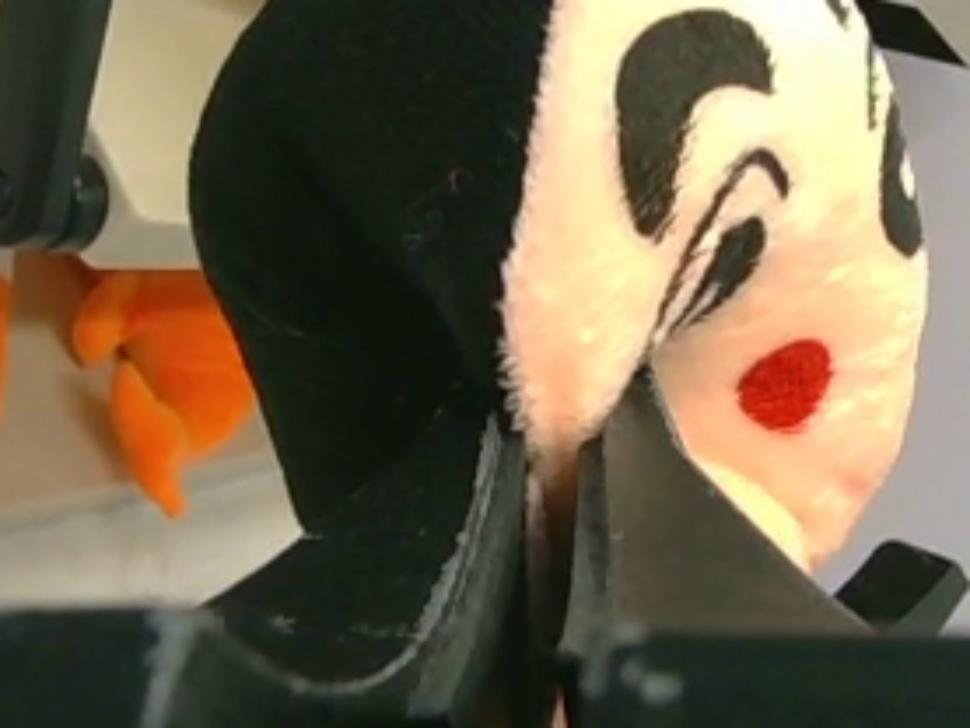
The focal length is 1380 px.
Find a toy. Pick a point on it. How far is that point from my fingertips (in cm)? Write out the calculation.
Where the fingertips would meet: pixel (580, 363), depth ≈ 14.9 cm
Toy: pixel (558, 134), depth ≈ 11.9 cm
Ahead = object depth - fingertip depth = 11.9 - 14.9 = -3.0 cm
Right of the fingertips ≈ -0.1 cm
Down from the fingertips ≈ -2.3 cm
Total distance = √(ahead² + right² + down²) = √((-3.0)² + (-0.1)² + (-2.3)²) = 3.8 cm
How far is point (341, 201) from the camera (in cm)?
12.9
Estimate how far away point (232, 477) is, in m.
0.688
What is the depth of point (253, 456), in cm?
68.9
